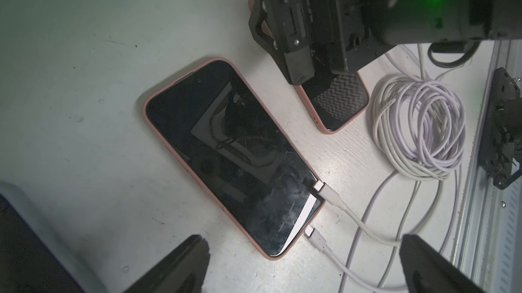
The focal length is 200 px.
Q1. What width must the gripper clear to close on the phone seen at column 230, row 150?
A1. approx. 7.3cm

Q2. real length of the phone seen at column 230, row 150?
A2. approx. 15.4cm

Q3. How far into the scene is the table seen at column 79, row 56, counting from the camera?
A3. approx. 13.8cm

